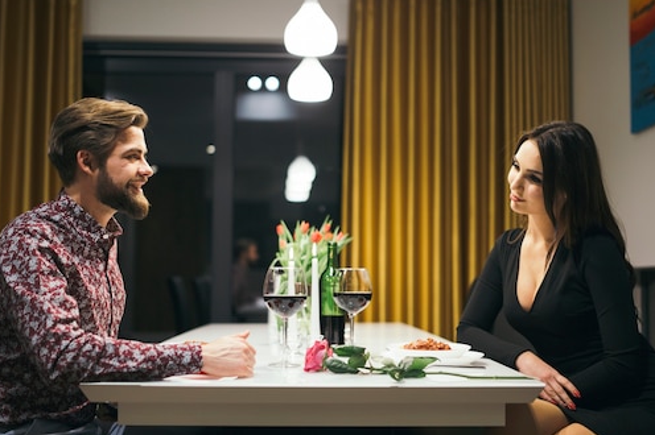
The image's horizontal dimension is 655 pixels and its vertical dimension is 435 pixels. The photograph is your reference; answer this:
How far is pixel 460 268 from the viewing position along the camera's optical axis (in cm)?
461

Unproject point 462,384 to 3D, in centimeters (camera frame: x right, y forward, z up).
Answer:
(23, 141, -28)

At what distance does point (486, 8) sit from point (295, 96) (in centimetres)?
186

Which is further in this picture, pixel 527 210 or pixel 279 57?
pixel 279 57

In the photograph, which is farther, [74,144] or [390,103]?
[390,103]

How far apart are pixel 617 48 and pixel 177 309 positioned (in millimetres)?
2500

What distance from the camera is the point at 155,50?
15.8 feet

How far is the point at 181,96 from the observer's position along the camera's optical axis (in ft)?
19.1

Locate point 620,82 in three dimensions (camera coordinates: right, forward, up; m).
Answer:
(1.39, 4.02, 0.64)

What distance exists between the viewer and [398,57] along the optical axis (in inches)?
183

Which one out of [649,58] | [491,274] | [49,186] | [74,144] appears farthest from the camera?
[49,186]

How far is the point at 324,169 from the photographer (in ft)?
17.6

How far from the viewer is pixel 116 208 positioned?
1.81 m

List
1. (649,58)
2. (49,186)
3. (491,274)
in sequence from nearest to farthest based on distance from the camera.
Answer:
1. (491,274)
2. (649,58)
3. (49,186)

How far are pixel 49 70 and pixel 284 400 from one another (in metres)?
3.63

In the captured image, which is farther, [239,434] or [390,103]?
[390,103]

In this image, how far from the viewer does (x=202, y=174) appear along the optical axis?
5836 millimetres

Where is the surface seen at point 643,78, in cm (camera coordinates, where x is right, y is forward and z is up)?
(136, 364, 60)

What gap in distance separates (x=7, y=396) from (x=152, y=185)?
4.32 m

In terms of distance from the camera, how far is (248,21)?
15.4ft

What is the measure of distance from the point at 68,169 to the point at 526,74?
3.38 metres

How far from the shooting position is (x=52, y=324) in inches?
56.9

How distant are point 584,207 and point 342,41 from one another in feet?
9.83
